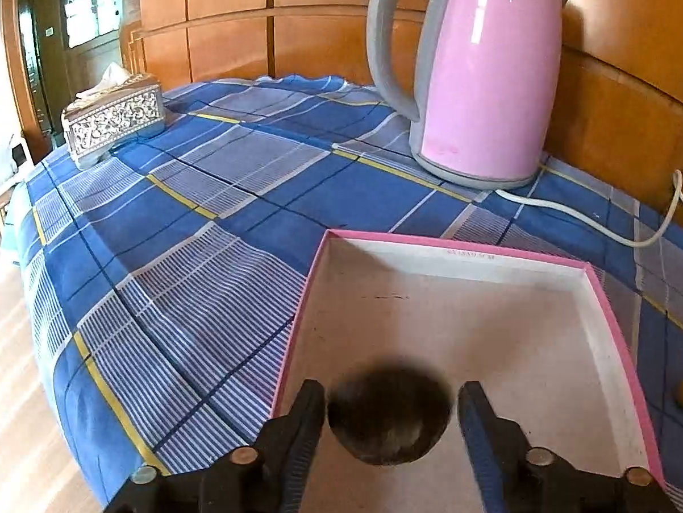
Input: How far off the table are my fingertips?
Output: 4.6 centimetres
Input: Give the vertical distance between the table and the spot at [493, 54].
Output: 13.5 centimetres
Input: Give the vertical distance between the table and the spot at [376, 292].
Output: 0.0 centimetres
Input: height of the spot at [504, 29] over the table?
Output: 16.0 centimetres
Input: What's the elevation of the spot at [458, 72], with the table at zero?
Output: 11.1 centimetres
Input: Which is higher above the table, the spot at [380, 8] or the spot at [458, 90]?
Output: the spot at [380, 8]
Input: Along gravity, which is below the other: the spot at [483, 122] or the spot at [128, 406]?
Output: the spot at [128, 406]
